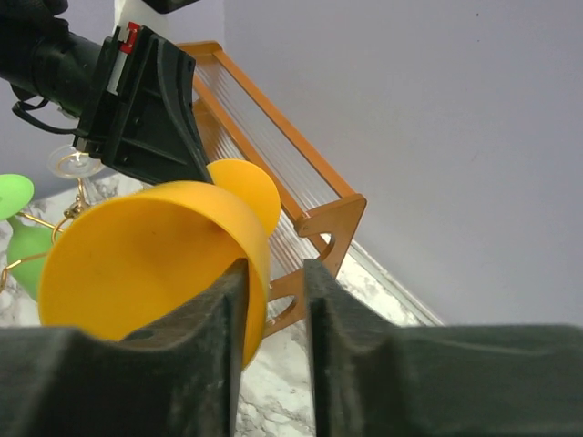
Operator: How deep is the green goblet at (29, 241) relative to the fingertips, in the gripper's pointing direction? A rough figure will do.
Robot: About 173 millimeters along the axis.
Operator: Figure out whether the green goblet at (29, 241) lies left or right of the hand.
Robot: Going by the photo, left.
